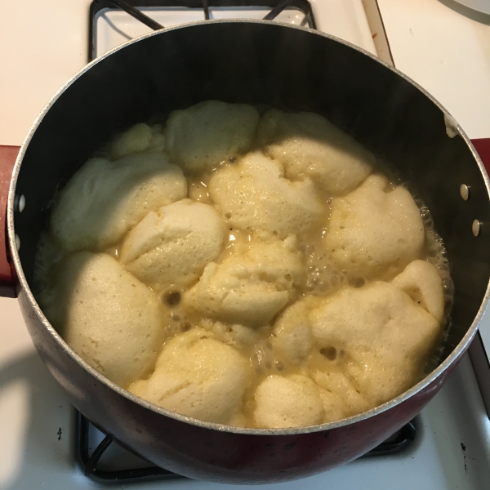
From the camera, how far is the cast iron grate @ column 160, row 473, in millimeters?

The cast iron grate @ column 160, row 473 sits about 422 mm away.

